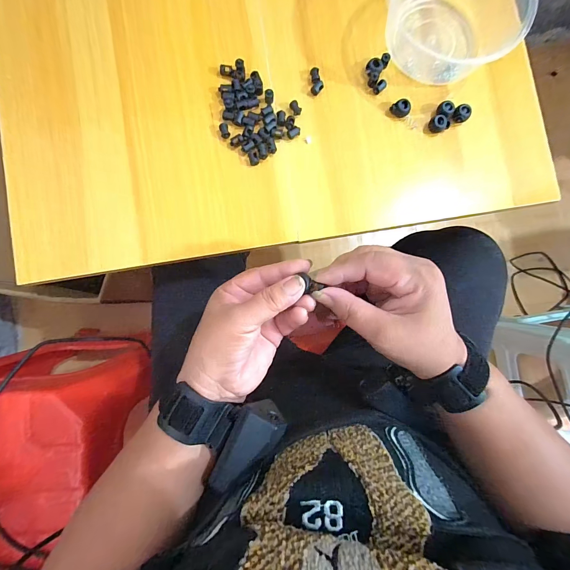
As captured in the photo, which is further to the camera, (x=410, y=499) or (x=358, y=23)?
(x=358, y=23)

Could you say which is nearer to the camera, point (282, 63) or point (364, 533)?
point (364, 533)

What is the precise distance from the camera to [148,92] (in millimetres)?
323

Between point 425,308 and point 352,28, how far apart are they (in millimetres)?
341

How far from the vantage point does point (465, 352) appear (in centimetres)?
21.9

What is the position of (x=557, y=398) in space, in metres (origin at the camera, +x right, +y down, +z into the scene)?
(0.539, 0.225, 0.582)

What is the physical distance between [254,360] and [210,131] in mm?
250

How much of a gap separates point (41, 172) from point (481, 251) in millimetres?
545

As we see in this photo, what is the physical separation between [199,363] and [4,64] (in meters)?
0.39

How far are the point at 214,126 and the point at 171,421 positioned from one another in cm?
29.4

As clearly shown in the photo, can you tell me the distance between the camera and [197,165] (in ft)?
1.05

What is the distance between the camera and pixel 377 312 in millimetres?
209

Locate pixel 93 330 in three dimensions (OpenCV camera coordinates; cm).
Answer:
(-51.7, 12.3, 79.3)

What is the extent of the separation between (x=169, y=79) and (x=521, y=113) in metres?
0.40

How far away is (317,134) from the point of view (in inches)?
12.82

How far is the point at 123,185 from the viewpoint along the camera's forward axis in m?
0.32

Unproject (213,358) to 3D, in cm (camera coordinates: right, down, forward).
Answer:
(-5.3, 5.4, 21.6)

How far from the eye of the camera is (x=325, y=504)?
196 millimetres

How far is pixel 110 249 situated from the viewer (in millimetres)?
311

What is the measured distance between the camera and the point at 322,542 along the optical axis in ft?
0.54

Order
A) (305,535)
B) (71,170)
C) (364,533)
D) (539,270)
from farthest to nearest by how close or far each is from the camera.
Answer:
1. (539,270)
2. (71,170)
3. (364,533)
4. (305,535)

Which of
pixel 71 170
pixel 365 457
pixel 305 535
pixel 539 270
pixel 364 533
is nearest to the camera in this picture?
pixel 305 535

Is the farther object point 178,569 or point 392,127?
point 392,127
